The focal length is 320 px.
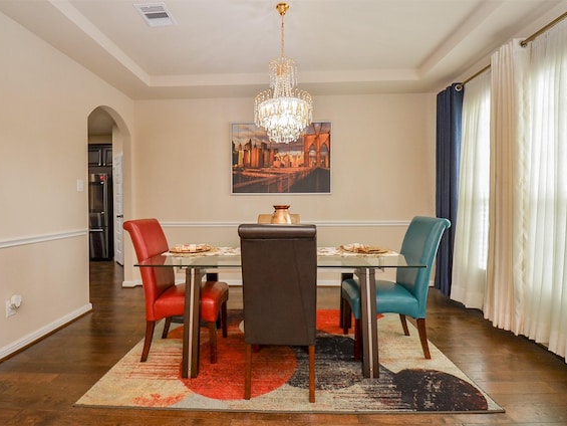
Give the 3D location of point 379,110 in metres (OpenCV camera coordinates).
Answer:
(1.26, -1.35, 4.21)

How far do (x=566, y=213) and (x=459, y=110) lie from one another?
1767mm

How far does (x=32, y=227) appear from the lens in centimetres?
257

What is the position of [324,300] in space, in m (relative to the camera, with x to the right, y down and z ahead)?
(0.47, 1.00, 3.67)

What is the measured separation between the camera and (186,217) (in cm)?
433

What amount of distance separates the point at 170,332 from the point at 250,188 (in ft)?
6.89

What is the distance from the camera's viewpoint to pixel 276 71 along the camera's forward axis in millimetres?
2728

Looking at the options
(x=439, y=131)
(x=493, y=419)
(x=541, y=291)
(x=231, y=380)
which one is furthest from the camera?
(x=439, y=131)

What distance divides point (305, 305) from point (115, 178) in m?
5.32

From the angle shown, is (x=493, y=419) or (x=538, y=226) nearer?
(x=493, y=419)

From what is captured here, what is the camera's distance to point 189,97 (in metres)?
4.24

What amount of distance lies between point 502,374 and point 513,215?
1.25m

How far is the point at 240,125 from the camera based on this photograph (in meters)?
4.24

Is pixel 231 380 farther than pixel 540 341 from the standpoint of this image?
No

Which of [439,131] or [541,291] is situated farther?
[439,131]

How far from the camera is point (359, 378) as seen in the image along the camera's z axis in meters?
2.03

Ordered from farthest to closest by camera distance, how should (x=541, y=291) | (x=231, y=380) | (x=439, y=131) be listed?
(x=439, y=131)
(x=541, y=291)
(x=231, y=380)

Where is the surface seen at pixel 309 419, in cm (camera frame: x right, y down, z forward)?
(13, 106, 165)

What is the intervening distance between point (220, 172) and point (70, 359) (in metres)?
2.67

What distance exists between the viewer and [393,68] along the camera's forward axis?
3707 mm

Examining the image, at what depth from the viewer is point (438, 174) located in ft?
13.0

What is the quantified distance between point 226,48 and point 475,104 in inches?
103

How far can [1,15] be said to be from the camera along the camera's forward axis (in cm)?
228
